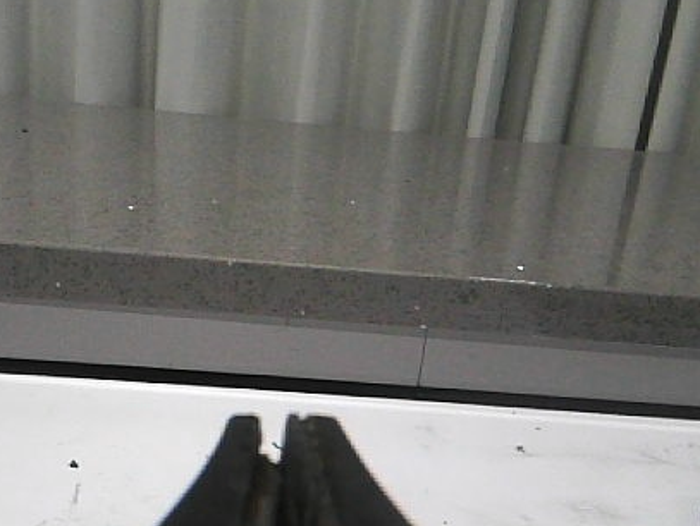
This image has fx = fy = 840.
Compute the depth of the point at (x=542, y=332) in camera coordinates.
595 mm

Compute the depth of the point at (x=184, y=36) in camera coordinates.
1100 mm

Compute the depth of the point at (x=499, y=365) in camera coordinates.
614 mm

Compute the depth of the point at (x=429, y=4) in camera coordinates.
1125 mm

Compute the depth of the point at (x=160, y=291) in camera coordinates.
570 mm

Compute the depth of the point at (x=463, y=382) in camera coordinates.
618 mm

